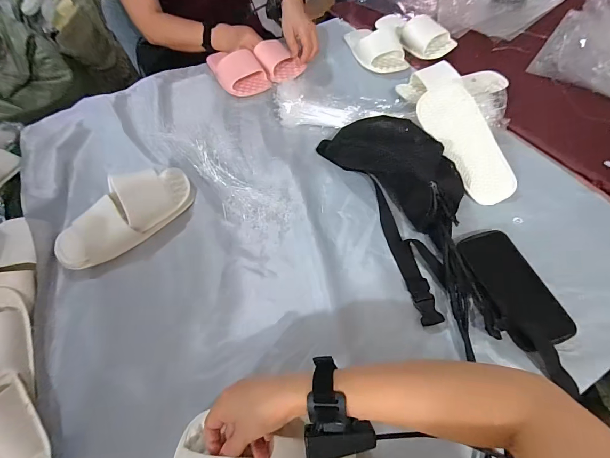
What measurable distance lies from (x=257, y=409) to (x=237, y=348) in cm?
12.3

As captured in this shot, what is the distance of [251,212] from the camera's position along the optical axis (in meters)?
0.558

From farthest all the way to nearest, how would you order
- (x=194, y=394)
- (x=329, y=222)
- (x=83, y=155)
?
(x=83, y=155) → (x=329, y=222) → (x=194, y=394)

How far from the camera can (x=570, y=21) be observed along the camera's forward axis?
758 millimetres

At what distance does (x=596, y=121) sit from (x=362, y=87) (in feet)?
1.443

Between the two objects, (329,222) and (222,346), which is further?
(329,222)

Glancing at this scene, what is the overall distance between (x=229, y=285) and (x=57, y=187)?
39.2 cm

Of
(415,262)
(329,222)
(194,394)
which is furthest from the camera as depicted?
(329,222)

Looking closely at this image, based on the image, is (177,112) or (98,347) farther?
(177,112)

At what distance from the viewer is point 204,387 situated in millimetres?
419

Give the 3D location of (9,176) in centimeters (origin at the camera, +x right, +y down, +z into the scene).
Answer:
(-55.8, -10.0, 61.7)

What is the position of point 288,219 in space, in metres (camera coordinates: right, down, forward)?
(-0.028, -0.016, 0.551)

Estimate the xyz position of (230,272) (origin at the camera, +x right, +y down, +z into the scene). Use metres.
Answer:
(-0.114, 0.066, 0.502)

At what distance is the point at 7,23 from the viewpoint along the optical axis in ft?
4.537

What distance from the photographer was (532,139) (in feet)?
2.016

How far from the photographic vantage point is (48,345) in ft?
1.460

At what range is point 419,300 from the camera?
45.2 centimetres

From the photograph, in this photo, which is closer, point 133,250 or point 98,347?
point 98,347

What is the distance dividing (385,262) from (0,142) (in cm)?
82.6

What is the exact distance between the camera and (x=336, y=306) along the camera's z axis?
0.457m

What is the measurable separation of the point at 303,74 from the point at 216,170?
0.341 meters

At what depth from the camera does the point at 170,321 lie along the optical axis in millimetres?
467

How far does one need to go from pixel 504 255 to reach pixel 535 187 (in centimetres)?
15.0
